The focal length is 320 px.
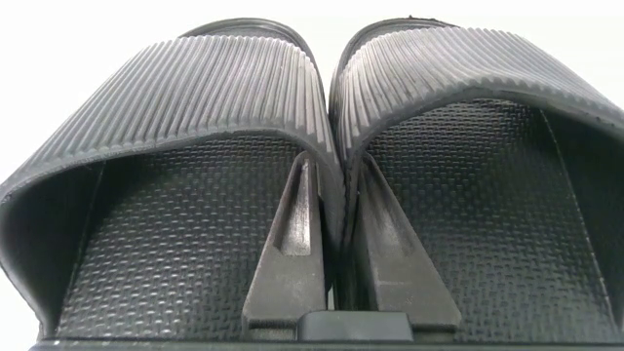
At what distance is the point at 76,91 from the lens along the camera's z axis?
16.70 inches

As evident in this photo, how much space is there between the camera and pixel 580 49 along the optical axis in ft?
0.830

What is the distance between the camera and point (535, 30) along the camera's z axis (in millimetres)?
269
